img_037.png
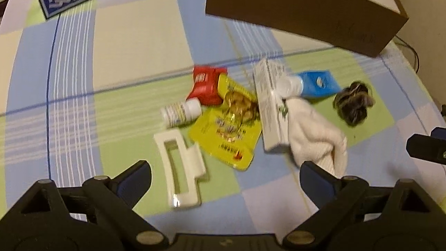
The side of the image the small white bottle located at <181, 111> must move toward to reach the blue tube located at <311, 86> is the right.
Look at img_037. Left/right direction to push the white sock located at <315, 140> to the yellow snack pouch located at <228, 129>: left.
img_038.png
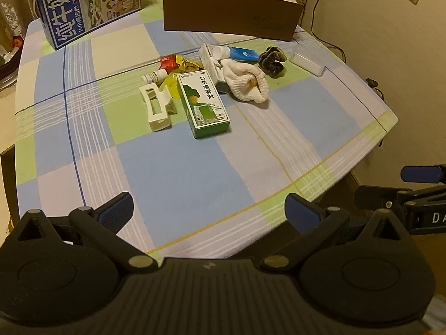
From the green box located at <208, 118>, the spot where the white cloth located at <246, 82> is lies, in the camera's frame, 6cm right, 7cm up and 3cm forward.
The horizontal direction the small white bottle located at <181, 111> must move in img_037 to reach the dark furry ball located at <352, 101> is right.
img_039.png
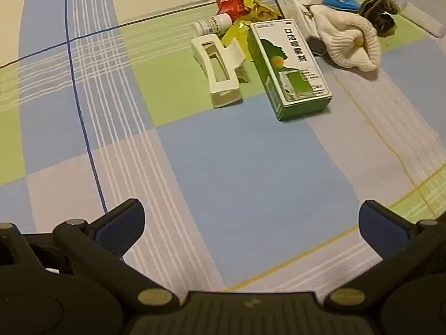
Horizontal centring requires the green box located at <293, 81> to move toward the left.
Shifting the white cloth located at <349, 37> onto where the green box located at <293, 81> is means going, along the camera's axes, 7cm left, 6cm down and 3cm back.
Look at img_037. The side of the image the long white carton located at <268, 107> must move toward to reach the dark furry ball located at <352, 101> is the right.
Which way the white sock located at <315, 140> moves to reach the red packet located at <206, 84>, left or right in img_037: left.
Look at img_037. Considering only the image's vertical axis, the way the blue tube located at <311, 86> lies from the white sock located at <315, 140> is up.
